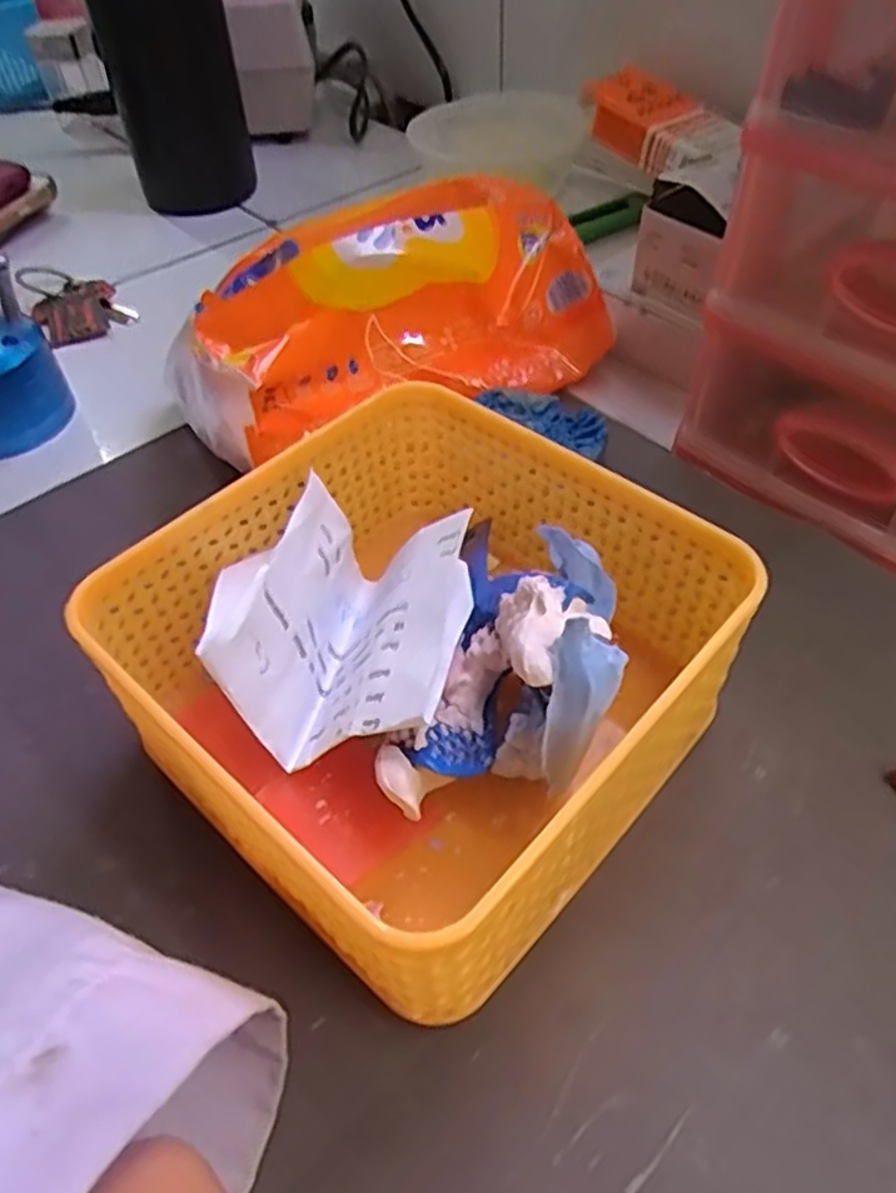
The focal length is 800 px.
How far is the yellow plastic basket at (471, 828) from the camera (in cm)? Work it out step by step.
Edge pixels: (320, 939), (731, 533)
Actual span ≈ 15.8 cm
Span in pixels = √((731 - 320)² + (939 - 533)²) = 578 px
Distance = focal length × actual span / span in pixels = 800 × 15.8 / 578 = 21.9 cm
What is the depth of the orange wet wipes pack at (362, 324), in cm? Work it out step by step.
Edge pixels: (166, 375), (592, 267)
Actual span ≈ 17.7 cm
Span in pixels = √((592 - 166)² + (375 - 267)²) = 439 px
Distance = focal length × actual span / span in pixels = 800 × 17.7 / 439 = 32.3 cm
